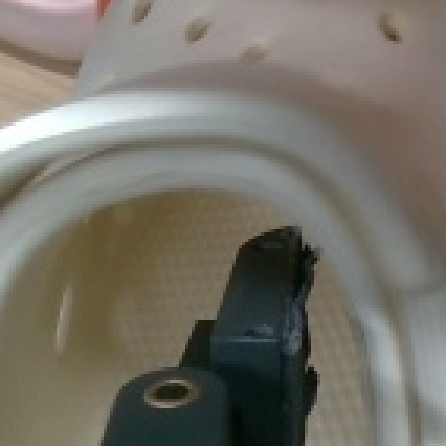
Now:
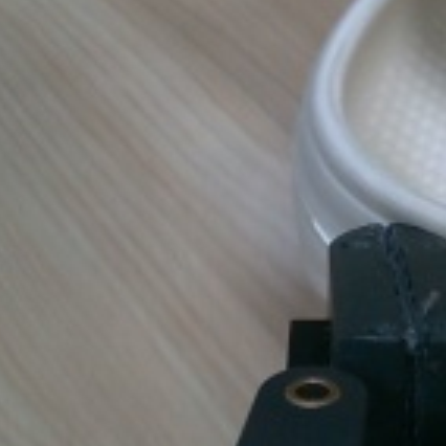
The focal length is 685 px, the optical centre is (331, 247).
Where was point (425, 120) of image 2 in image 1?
hidden
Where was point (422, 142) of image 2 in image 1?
hidden
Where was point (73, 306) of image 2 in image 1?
out of view
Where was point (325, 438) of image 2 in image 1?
on the gripper
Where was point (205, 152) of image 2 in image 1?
out of view
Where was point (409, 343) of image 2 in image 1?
on the gripper
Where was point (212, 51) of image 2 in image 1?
out of view
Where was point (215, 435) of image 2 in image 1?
out of view
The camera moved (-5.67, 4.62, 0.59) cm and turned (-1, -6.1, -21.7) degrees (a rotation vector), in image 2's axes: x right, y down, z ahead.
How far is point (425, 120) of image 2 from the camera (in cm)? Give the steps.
Same point in image 1: hidden, so can't triangulate
Depth ≈ 16.2 cm
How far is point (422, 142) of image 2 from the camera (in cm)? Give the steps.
Same point in image 1: hidden, so can't triangulate
Depth ≈ 16.0 cm
